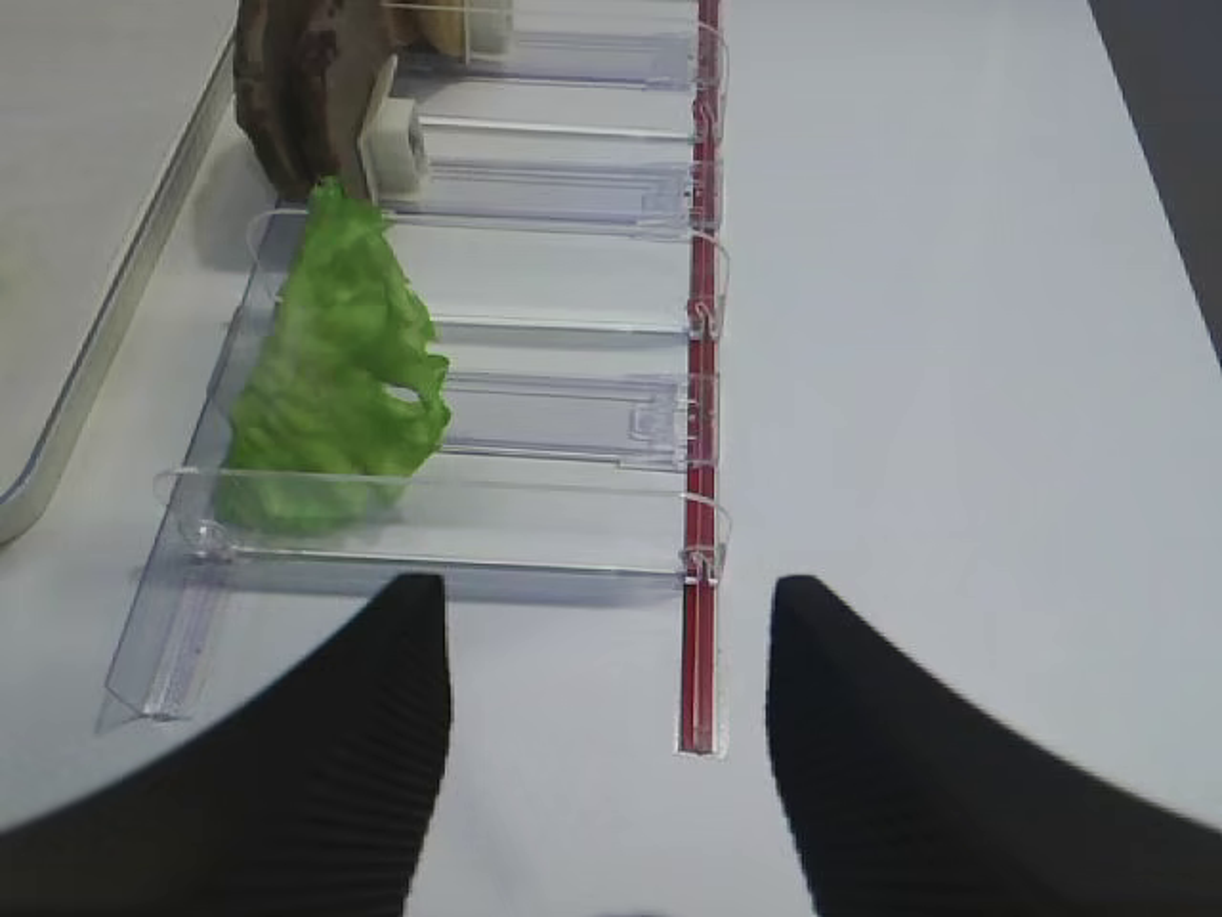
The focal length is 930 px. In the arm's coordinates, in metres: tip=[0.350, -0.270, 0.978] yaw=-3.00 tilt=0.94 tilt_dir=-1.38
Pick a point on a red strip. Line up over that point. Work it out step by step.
Red strip: pixel (697, 717)
Where the gripper would land: (647, 841)
Offset right in the image ~ 0.016 m
Offset up in the image ~ 0.035 m
Image right, in the arm's axes = (cos(yaw), sin(yaw)) = (cos(-3.00), sin(-3.00)) = (-0.990, -0.141)
Image up, in the arm's axes = (-sin(yaw), cos(yaw)) = (0.141, -0.990)
Move = offset right * image right + offset up * image up = 0.016 * (-0.990, -0.141) + 0.035 * (0.141, -0.990) = (-0.011, -0.037) m
Target = tip + move = (0.350, -0.270) + (-0.011, -0.037) = (0.339, -0.307) m
Distance to move = sqrt((-0.011)**2 + (-0.037)**2) = 0.039 m
Lined up before moving (within 0.02 m)? 0.039 >= 0.02, so no
